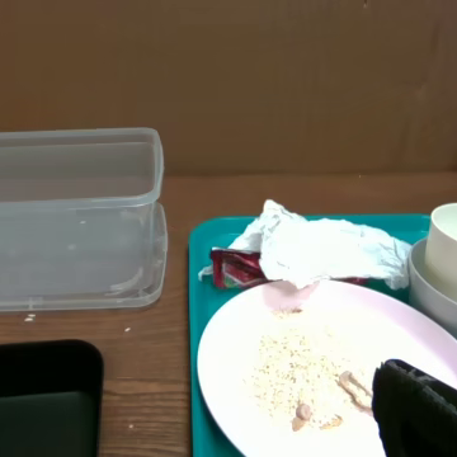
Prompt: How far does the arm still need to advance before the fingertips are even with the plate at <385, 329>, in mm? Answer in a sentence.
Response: For the fingertips to be even with the plate at <385, 329>, the arm must advance 181 millimetres.

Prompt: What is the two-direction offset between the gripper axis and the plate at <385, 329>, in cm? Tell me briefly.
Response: It's 15.8 centimetres to the right and 13.6 centimetres down.

